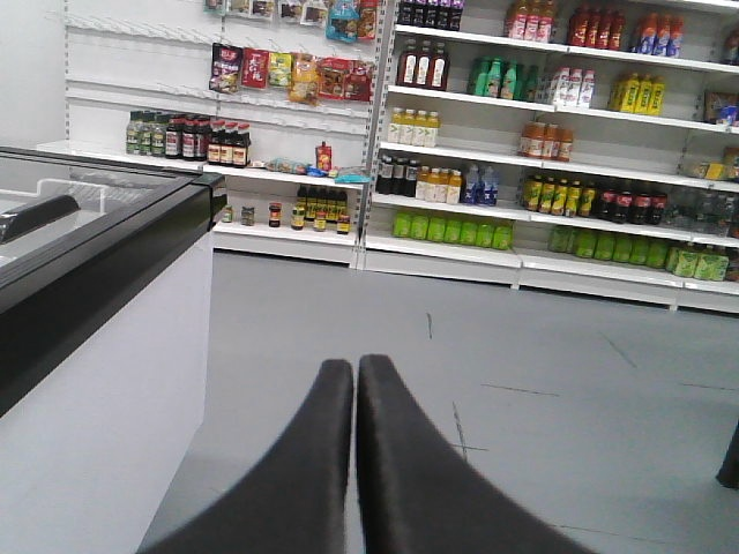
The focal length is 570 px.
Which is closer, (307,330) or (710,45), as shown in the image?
(307,330)

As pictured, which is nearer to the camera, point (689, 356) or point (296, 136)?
point (689, 356)

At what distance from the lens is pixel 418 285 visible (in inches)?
116.49

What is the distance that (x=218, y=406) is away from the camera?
5.856ft

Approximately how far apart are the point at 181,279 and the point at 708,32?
11.025ft

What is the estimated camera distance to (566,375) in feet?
7.286

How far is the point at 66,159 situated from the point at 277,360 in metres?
1.284

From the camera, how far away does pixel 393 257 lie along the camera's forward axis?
3.221 metres

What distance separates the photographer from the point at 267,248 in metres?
3.229

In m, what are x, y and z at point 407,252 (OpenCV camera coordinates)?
(0.283, -0.008, 3.206)

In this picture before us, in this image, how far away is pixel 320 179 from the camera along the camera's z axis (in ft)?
10.403

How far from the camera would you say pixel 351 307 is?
2698 mm

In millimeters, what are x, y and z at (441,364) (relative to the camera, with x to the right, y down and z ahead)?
(325, 423, 2186)

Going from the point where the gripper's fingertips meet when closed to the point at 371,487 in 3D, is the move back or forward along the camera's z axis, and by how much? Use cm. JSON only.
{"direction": "back", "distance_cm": 2.7}

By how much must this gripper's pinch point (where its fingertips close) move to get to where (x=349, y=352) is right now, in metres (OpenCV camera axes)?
(-0.029, 0.359, 2.121)

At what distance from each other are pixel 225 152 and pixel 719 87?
9.157 feet

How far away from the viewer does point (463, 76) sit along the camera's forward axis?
10.782ft

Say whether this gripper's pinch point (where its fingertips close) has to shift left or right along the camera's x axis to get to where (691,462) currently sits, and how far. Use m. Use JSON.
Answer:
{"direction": "right", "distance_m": 1.030}

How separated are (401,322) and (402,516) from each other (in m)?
2.558

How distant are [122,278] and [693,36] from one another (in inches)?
136.88

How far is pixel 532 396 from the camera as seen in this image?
204.4 centimetres

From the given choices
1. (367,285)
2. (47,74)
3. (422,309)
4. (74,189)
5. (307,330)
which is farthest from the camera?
(47,74)

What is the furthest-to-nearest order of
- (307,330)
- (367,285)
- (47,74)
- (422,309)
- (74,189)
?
(47,74) → (367,285) → (422,309) → (307,330) → (74,189)

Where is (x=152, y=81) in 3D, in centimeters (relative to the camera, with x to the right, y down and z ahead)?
(-118.9, -100.8, 335.9)

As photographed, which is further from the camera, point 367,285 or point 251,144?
point 251,144

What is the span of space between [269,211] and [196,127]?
0.631 metres

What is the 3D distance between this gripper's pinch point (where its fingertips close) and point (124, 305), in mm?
600
